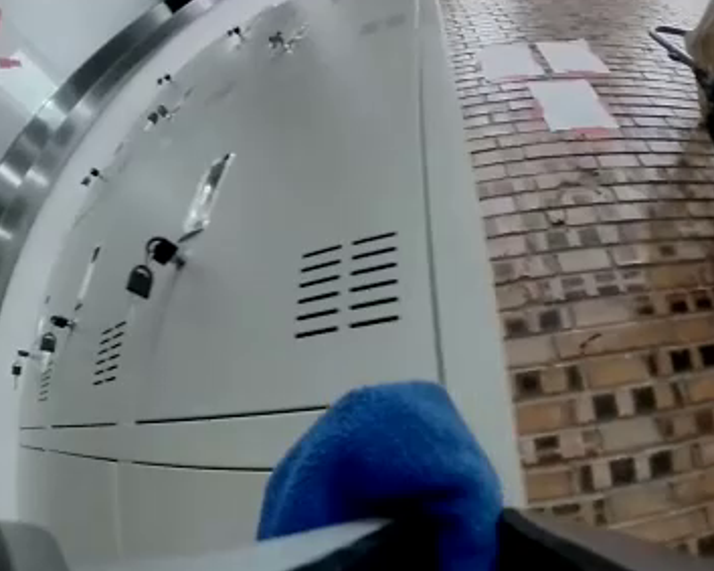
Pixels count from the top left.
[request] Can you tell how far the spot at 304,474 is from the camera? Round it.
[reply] 3 inches
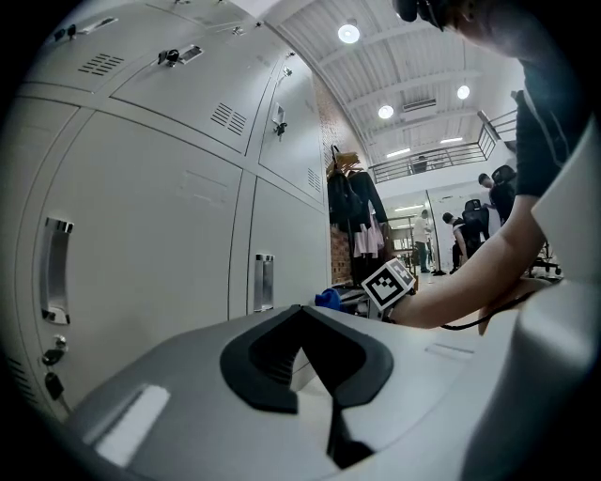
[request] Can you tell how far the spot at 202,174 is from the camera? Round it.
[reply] 7 inches
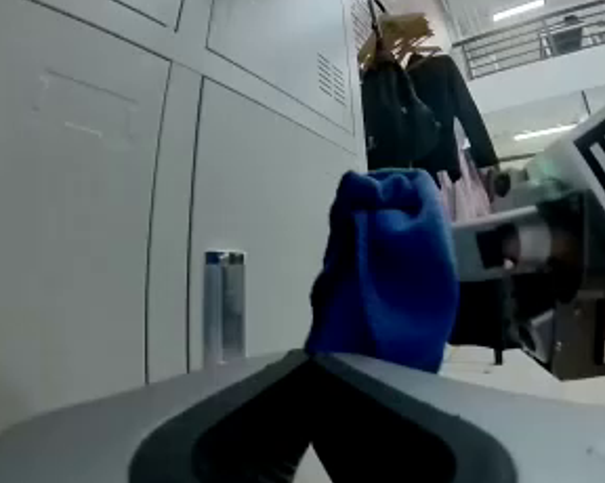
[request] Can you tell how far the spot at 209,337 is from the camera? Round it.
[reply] 9 inches
